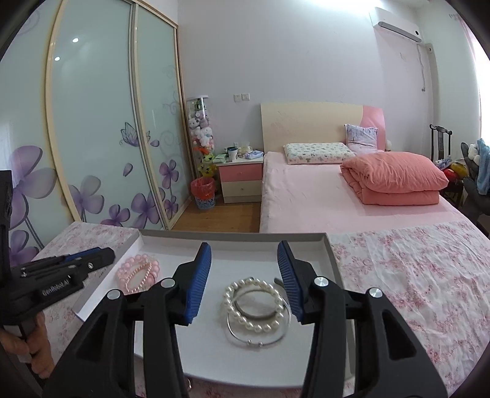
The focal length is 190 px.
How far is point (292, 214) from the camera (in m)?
0.95
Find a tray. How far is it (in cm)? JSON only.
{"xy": [211, 355], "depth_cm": 14.1}
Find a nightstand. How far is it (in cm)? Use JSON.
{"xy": [240, 177], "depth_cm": 189.2}
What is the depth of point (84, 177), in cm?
78.2
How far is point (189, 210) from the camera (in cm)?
199.6
